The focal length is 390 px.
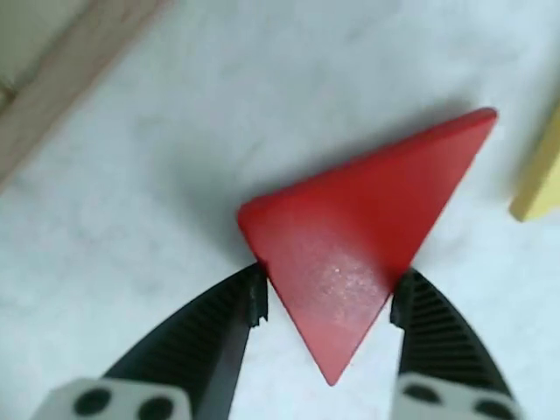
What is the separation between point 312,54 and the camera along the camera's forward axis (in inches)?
3.69

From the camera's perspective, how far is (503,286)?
119 mm

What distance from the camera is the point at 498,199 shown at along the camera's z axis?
0.351 ft

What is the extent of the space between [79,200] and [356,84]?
0.279ft

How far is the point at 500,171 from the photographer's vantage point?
10.3cm

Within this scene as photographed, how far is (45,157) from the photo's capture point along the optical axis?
11.1cm

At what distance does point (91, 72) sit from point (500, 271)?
0.123 m

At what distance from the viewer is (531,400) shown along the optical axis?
0.458ft

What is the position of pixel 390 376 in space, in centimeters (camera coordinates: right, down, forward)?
(3.6, 5.9, 13.9)

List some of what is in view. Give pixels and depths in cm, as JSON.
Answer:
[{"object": "red triangle", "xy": [350, 236], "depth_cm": 10.9}]

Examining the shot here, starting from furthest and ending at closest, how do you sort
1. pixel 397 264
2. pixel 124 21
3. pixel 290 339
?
1. pixel 290 339
2. pixel 397 264
3. pixel 124 21

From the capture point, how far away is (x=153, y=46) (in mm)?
95

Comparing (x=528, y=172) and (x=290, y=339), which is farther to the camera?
(x=290, y=339)

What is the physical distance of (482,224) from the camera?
0.110 metres

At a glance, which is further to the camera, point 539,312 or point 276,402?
point 276,402

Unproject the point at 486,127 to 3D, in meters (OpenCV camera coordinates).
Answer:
(0.046, -0.020, 0.093)

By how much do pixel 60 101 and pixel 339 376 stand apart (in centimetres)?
11.9

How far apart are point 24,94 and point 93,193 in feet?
0.102
